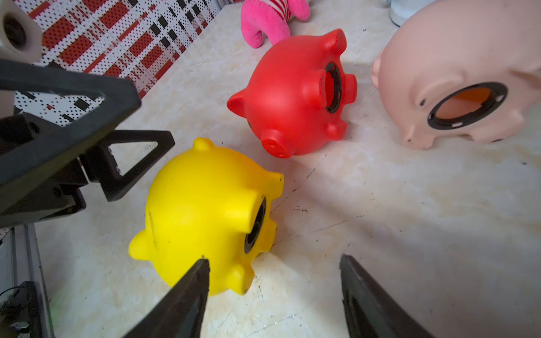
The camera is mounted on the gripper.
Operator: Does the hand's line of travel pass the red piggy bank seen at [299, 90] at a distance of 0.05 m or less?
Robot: No.
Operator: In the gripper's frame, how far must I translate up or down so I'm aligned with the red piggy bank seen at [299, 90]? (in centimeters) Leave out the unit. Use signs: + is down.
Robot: -6.9
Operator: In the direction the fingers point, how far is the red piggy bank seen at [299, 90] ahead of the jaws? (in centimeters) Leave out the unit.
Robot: 11.0
